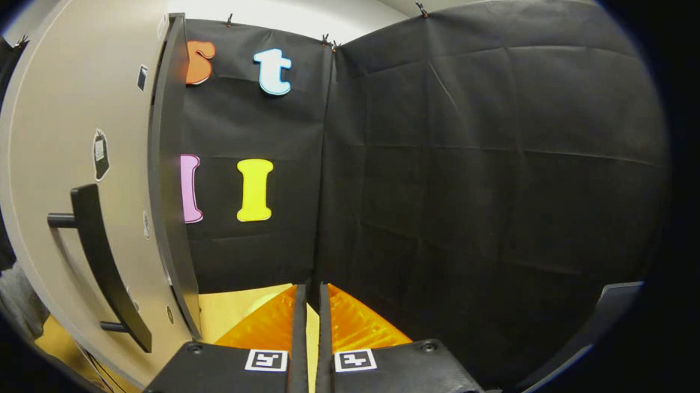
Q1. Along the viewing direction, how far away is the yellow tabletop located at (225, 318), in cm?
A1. 54.4

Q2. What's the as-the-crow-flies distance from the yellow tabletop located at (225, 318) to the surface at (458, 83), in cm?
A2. 105.0

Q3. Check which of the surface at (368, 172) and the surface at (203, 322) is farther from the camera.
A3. surface at (368, 172)

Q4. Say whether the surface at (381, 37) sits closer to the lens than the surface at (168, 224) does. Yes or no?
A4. No

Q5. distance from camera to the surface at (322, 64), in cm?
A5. 100.6

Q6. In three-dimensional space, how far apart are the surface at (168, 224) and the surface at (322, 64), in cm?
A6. 105.8

